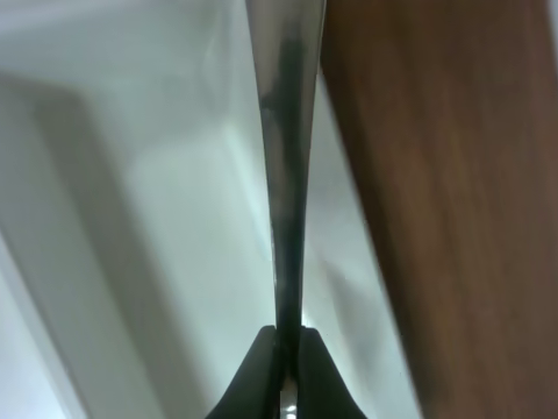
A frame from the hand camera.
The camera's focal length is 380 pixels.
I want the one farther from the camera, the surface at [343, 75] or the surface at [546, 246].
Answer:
the surface at [546, 246]
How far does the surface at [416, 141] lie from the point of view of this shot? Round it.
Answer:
21 centimetres
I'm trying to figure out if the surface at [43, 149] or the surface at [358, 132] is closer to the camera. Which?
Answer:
the surface at [43, 149]
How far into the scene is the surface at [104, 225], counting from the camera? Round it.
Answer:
17 centimetres
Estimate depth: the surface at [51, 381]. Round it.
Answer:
16 centimetres
